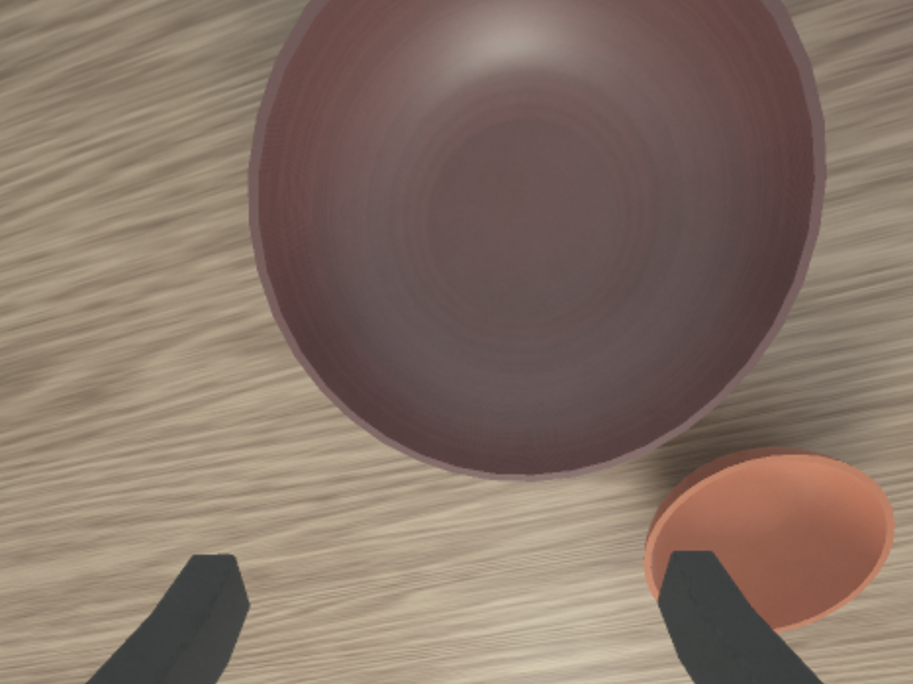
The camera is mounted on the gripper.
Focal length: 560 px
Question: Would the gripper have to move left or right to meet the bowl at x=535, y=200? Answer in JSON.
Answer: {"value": "right"}

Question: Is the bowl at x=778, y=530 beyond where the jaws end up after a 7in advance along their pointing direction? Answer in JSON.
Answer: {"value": false}

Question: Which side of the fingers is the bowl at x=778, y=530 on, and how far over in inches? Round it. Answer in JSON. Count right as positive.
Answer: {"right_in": 6}

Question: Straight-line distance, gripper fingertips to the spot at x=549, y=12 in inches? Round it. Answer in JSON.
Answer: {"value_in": 6}

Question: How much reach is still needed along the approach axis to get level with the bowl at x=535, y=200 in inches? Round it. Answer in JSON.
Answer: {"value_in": 5}

